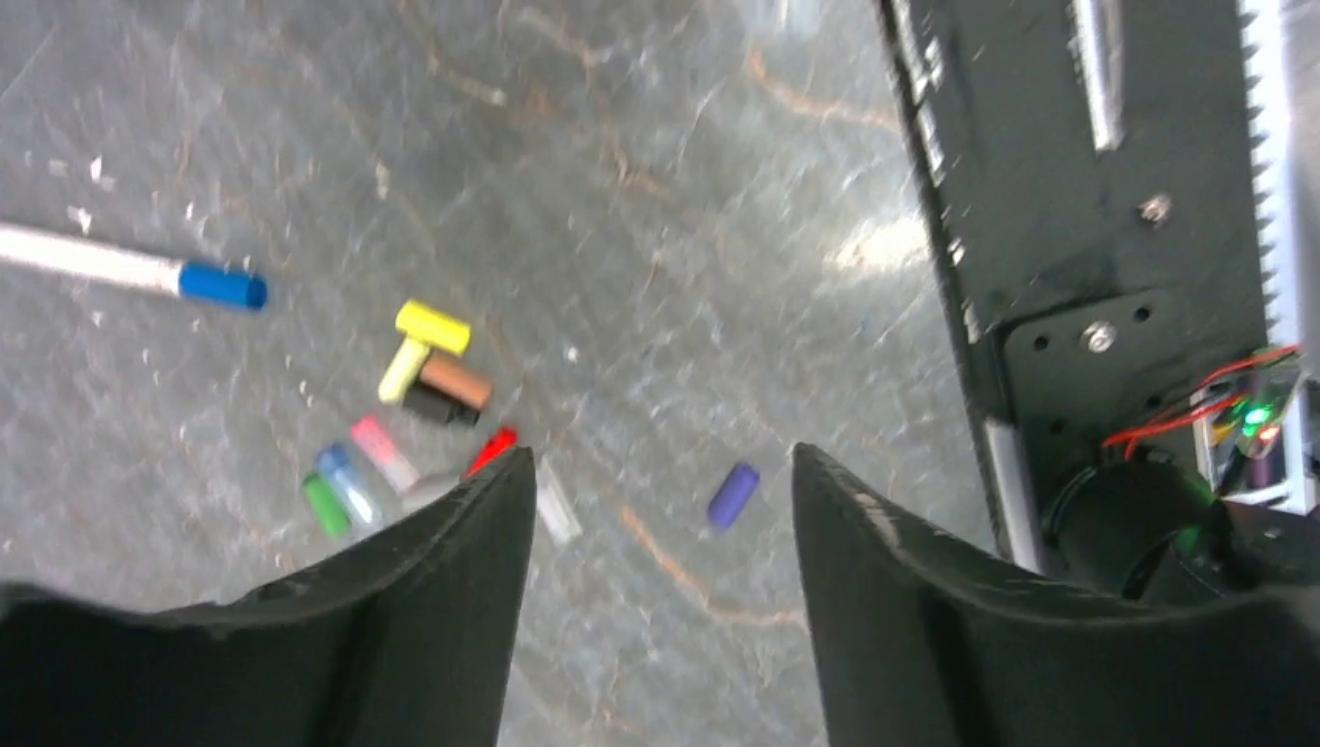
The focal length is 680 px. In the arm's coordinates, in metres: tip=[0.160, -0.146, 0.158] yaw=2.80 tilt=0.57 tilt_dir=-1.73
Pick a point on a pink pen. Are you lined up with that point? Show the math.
Pink pen: pixel (369, 434)
Spot straight below the gripper: (703, 307)
Gap right in the image ~ -0.158 m
Gap up in the image ~ -0.063 m
Image right, in the arm's axes = (cos(yaw), sin(yaw)) = (cos(2.80), sin(2.80)) = (-0.942, 0.335)
Image up, in the arm's axes = (-sin(yaw), cos(yaw)) = (-0.335, -0.942)
Move = gap right * image right + gap up * image up = -0.158 * (-0.942, 0.335) + (-0.063) * (-0.335, -0.942) = (0.170, 0.006) m
New position = tip + move = (0.160, -0.146) + (0.170, 0.006) = (0.330, -0.140) m
Length of the move = sqrt(0.170**2 + 0.006**2) = 0.170 m
Lined up (within 0.02 m)? 0.170 >= 0.02, so no
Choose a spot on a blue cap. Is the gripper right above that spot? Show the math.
Blue cap: pixel (235, 288)
Spot straight below the gripper: (703, 307)
Gap right in the image ~ -0.203 m
Gap up in the image ~ 0.010 m
Image right, in the arm's axes = (cos(yaw), sin(yaw)) = (cos(2.80), sin(2.80)) = (-0.942, 0.335)
Image up, in the arm's axes = (-sin(yaw), cos(yaw)) = (-0.335, -0.942)
Move = gap right * image right + gap up * image up = -0.203 * (-0.942, 0.335) + 0.010 * (-0.335, -0.942) = (0.188, -0.077) m
New position = tip + move = (0.160, -0.146) + (0.188, -0.077) = (0.348, -0.223) m
Length of the move = sqrt(0.188**2 + (-0.077)**2) = 0.203 m
Lined up (within 0.02 m)? 0.203 >= 0.02, so no
